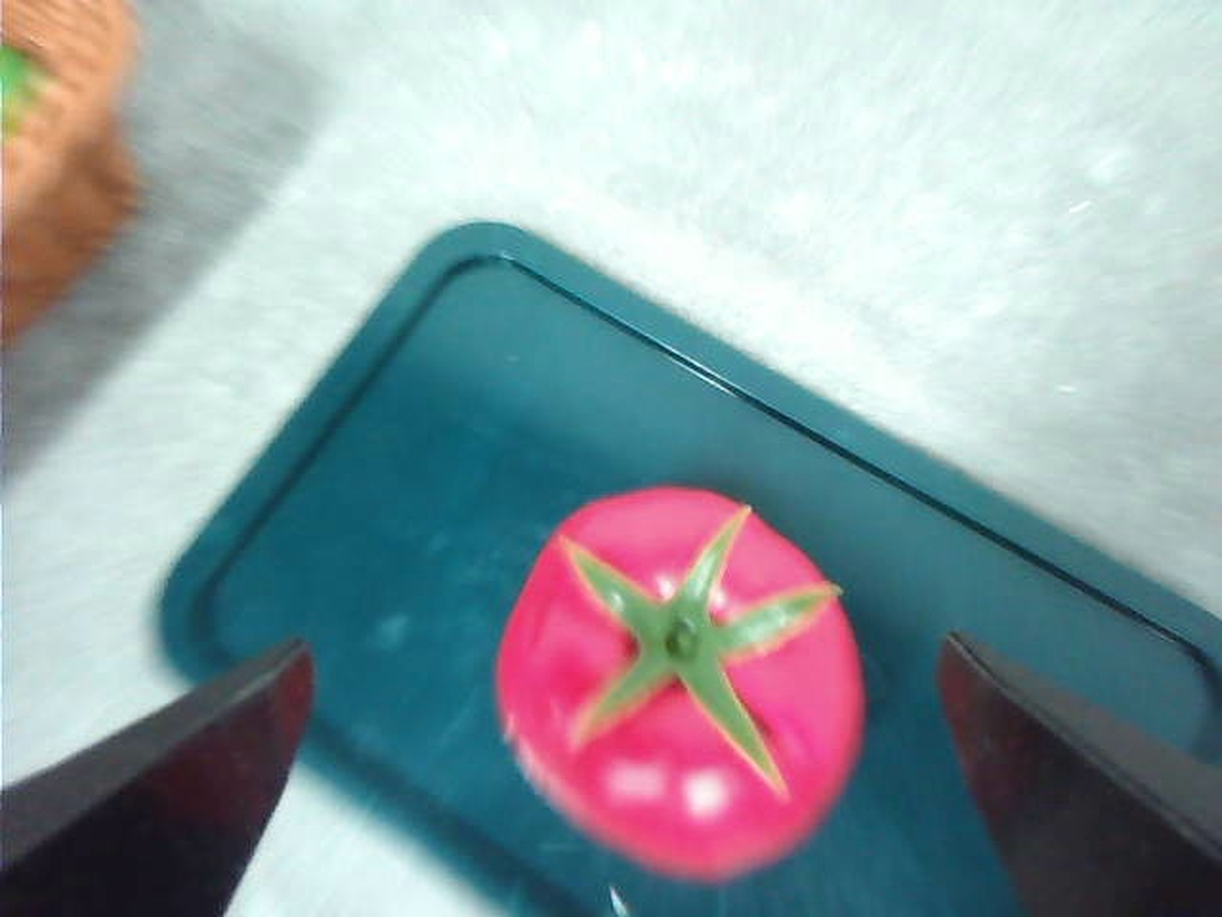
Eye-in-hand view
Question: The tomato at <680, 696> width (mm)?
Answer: 75 mm or so.

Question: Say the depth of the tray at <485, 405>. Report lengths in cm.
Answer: Maybe 25 cm.

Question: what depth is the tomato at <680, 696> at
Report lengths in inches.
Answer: 6 in, roughly.

